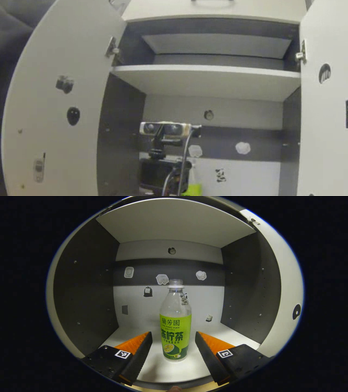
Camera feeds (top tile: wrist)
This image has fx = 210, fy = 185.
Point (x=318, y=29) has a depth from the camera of 30.3 cm.
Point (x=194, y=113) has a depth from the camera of 71.4 cm.
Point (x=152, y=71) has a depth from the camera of 51.6 cm.
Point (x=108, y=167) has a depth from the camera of 52.0 cm.
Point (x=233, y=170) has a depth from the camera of 62.3 cm.
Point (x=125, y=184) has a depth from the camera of 60.6 cm.
